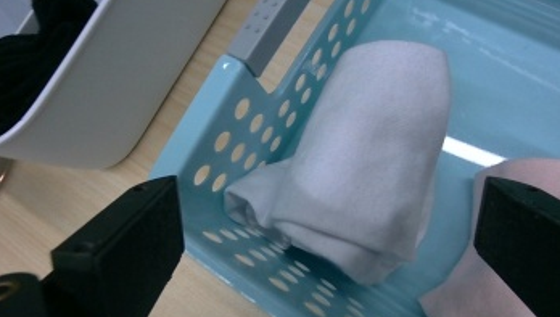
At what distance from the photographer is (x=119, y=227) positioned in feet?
0.22

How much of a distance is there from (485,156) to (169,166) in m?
0.16

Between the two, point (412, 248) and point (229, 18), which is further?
point (229, 18)

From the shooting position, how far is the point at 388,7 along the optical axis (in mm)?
206

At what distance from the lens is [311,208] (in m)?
0.12

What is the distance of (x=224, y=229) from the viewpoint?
0.472 feet

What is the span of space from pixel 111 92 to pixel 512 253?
0.588 ft

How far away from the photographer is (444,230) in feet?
0.57

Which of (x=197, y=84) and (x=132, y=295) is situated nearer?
(x=132, y=295)

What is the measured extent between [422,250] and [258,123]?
0.349 ft

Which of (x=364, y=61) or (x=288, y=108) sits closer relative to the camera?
(x=364, y=61)

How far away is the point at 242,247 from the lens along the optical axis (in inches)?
5.42

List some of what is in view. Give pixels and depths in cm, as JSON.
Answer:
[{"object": "basket", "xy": [248, 139], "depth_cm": 15.4}, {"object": "pink cloth", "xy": [473, 298], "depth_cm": 13.1}, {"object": "rolled white cloth", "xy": [361, 161], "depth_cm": 12.5}]

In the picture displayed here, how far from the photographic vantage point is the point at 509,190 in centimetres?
8.2

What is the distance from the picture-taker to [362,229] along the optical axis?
0.12m

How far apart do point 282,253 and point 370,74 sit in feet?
0.29

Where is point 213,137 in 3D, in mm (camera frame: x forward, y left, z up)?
(131, 24, 8)

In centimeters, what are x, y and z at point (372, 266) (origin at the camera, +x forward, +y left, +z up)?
(13.5, -3.7, -4.3)
